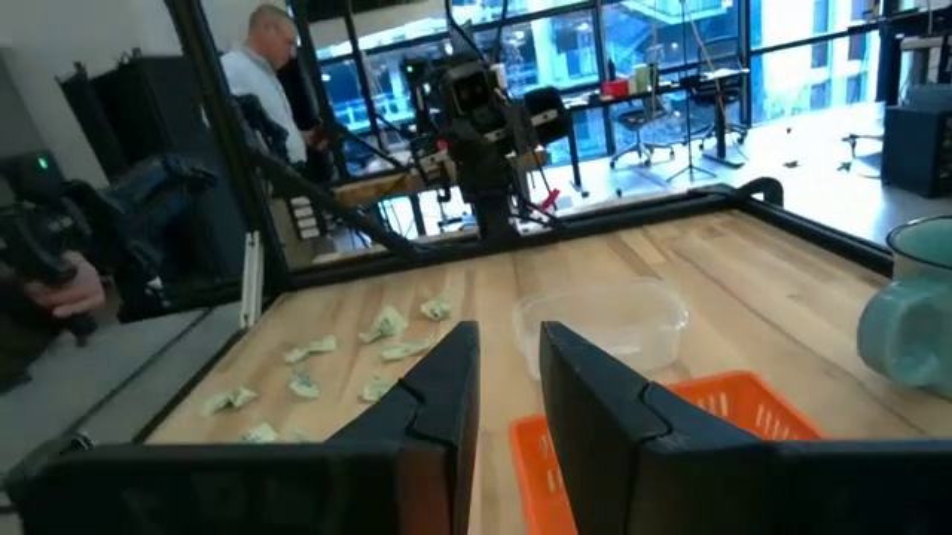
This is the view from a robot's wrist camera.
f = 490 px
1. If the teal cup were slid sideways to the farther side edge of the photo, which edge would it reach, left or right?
Left
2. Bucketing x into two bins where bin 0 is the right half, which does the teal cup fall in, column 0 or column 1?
Column 0
